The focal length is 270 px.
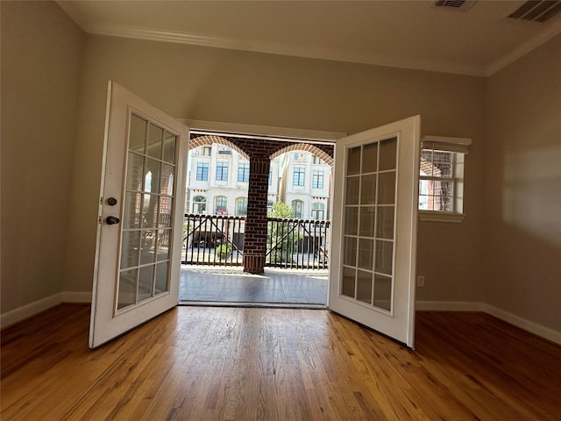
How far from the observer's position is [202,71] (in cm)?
283

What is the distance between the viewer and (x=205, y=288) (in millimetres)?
3555

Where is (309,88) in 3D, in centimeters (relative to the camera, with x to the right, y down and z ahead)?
(32, -132, 292)

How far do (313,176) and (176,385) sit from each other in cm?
1853

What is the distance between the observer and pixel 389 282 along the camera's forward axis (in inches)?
92.2

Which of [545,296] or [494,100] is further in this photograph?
[494,100]

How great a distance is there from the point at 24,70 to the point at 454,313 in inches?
178

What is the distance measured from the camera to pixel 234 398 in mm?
1397

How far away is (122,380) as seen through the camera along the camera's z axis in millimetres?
1514

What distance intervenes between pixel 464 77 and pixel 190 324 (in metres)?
3.90

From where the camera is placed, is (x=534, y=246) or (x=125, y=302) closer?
(x=125, y=302)

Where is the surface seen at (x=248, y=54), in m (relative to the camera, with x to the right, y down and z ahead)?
(-0.34, -1.65, 2.87)

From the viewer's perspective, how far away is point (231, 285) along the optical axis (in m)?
3.80

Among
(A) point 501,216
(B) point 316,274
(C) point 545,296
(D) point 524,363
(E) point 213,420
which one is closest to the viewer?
(E) point 213,420

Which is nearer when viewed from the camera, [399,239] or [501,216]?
[399,239]

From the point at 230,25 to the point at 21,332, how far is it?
3.10m

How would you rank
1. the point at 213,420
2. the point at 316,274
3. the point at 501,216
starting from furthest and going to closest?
the point at 316,274 → the point at 501,216 → the point at 213,420

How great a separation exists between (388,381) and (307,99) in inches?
102

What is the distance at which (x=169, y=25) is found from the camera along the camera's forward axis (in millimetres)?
2643

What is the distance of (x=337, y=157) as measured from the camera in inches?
114

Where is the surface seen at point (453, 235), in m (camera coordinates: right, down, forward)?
(1.92, 0.28, 3.00)

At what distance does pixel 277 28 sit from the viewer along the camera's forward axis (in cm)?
259

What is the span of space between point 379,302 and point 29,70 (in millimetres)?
3447
